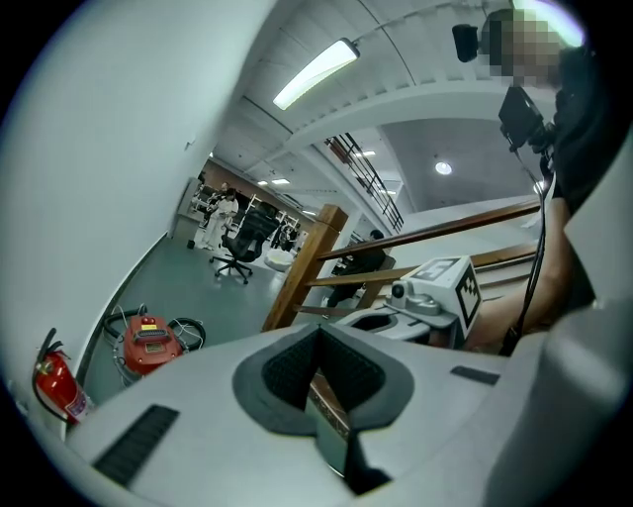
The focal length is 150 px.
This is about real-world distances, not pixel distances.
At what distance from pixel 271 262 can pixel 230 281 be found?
195.4cm

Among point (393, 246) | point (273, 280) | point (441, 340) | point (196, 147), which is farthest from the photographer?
point (273, 280)

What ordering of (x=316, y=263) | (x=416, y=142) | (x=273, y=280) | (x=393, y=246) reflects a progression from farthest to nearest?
(x=416, y=142) → (x=273, y=280) → (x=316, y=263) → (x=393, y=246)

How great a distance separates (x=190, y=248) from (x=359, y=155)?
14.575 ft

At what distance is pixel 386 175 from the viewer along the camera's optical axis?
511.3 cm

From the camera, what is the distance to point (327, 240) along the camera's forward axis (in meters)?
1.07

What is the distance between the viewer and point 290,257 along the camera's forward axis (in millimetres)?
4514

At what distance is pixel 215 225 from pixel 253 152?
2.75 meters

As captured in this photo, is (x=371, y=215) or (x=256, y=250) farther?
(x=371, y=215)

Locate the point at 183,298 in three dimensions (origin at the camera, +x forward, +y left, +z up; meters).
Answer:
(1.072, 1.225, -0.424)

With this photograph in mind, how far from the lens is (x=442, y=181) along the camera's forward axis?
3904mm

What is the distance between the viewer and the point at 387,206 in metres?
4.91

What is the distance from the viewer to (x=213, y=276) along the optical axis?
5.568 feet

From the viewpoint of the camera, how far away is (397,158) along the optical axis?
410.7 centimetres

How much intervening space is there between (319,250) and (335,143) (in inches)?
128.81

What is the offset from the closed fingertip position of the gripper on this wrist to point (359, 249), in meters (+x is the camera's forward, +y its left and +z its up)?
(0.745, -0.242, 0.074)

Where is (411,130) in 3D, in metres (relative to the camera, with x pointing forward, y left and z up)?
(2.850, -2.481, 3.196)

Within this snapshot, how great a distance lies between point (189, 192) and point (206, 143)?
31.66 inches

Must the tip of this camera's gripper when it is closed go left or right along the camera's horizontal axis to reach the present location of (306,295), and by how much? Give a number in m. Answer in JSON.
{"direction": "left", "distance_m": 0.091}

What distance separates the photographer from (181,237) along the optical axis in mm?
1966

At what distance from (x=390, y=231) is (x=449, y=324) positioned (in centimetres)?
572.6

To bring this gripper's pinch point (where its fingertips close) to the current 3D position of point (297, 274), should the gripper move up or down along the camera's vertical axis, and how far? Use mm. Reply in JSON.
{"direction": "down", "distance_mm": 112}

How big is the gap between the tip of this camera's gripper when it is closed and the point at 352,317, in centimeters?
7.6

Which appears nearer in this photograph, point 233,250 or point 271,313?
point 271,313

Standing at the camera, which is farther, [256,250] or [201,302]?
[256,250]

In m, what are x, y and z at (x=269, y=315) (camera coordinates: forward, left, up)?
(1.176, 0.399, -0.531)

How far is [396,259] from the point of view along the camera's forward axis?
2078 millimetres
